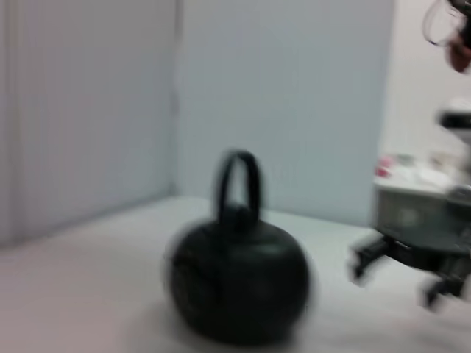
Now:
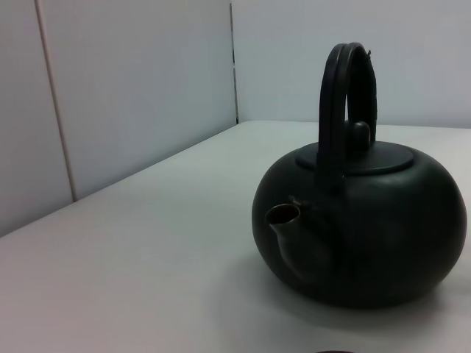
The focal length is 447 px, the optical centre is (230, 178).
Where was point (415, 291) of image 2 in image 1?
[272, 333]
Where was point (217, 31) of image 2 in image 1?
[163, 118]
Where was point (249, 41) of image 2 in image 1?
[190, 129]
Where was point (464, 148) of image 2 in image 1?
[350, 239]
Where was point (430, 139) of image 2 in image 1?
[326, 229]
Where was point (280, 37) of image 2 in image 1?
[216, 129]
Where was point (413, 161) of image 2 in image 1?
[278, 238]
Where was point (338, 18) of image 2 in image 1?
[264, 122]
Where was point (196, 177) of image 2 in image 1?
[126, 238]
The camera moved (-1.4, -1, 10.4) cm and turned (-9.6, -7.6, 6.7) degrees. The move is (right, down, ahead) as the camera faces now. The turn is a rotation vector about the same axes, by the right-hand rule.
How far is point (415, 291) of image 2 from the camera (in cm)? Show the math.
Same point in image 1: (272, 333)
Lens distortion: small
Without the rotation = (272, 333) rotated by (9.6, 7.6, -6.7) degrees = (343, 246)
Shift in x = 343 - 415 = -72 px
Pixels from centre = 343 - 230 = 113 px
Depth = (focal length · move right - pixels from centre · move ahead) / shift = (447 · (-1.4) - 113 · 10.4) / (-72) = (-625.8 - 1175.2) / (-72) = -1801 / (-72) = 25.0 cm
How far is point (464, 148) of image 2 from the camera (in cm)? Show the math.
Same point in image 1: (350, 239)
Lens distortion: small
Without the rotation = (350, 239) rotated by (9.6, 7.6, -6.7) degrees = (418, 146)
Shift in x = 418 - 464 = -46 px
Pixels from centre = 418 - 230 = 188 px
Depth = (focal length · move right - pixels from centre · move ahead) / shift = (447 · (-1.4) - 188 · 10.4) / (-46) = (-625.8 - 1955.2) / (-46) = -2581 / (-46) = 56.1 cm
